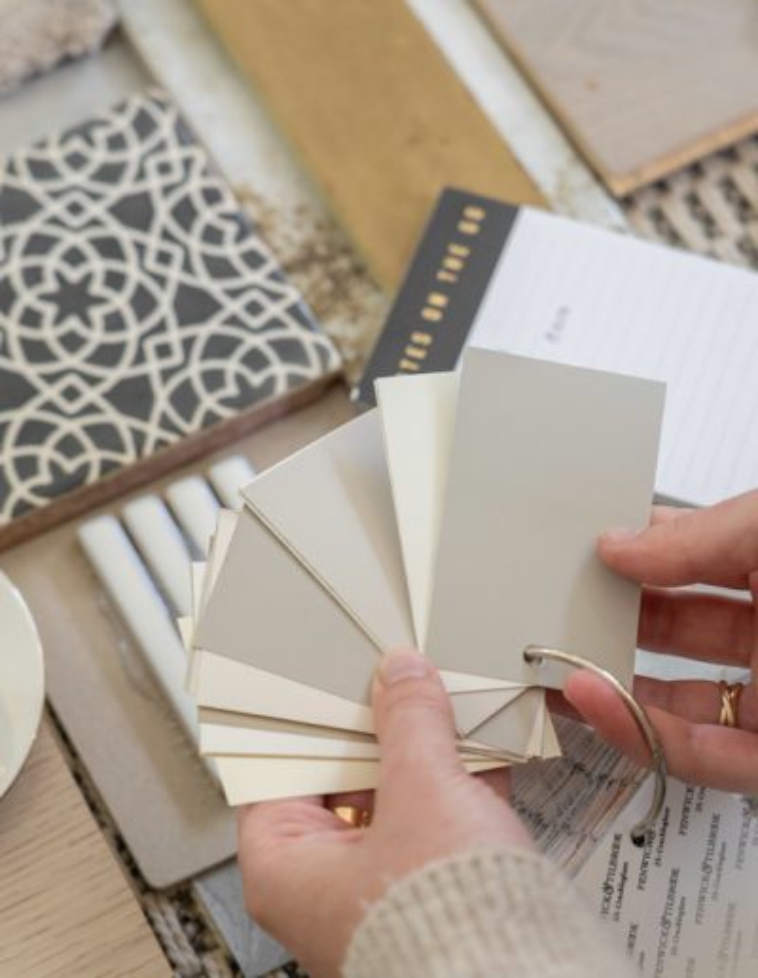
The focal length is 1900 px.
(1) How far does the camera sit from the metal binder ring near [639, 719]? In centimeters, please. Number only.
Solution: 49.3
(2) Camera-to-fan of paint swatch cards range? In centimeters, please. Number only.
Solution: 49.8
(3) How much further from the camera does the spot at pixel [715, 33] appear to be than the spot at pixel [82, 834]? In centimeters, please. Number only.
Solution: 11.3
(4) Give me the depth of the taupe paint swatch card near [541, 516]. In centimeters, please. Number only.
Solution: 50.5
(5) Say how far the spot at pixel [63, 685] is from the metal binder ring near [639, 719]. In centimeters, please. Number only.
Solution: 18.3
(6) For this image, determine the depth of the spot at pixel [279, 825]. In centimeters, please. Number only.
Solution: 48.0
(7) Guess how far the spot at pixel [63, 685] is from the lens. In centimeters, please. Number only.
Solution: 57.7
